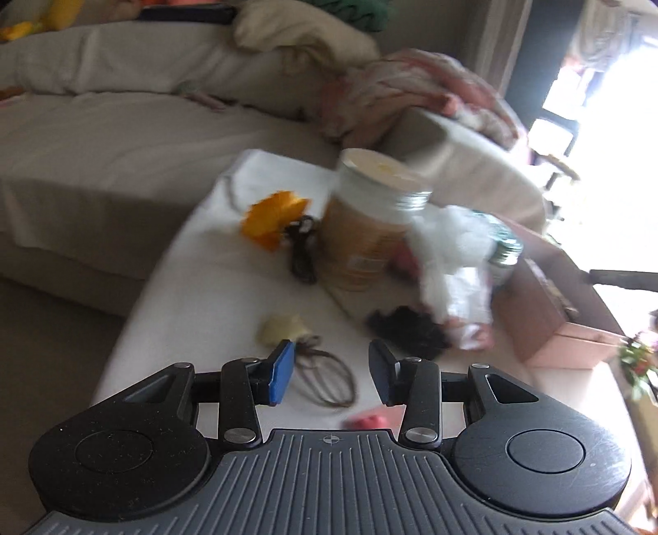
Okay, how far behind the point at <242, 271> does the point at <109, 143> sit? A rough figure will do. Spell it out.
Two hundred twenty-eight millimetres
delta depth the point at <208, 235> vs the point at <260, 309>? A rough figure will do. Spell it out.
Forty millimetres
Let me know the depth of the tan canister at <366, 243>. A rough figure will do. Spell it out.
Two hundred twenty-nine millimetres
